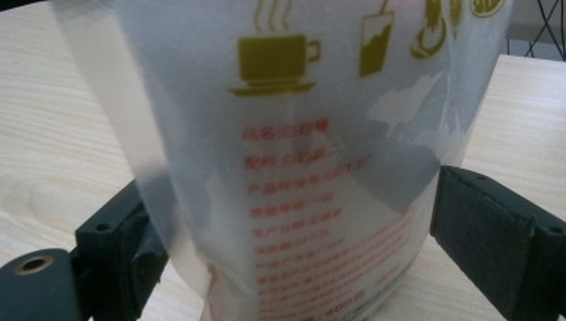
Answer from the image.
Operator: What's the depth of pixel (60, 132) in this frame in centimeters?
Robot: 24.0 cm
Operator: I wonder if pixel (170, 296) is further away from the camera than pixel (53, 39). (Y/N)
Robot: N
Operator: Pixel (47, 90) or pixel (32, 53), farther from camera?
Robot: pixel (32, 53)
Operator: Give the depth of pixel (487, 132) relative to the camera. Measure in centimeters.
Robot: 24.3 cm
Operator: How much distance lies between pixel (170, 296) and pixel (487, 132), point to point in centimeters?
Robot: 24.0 cm
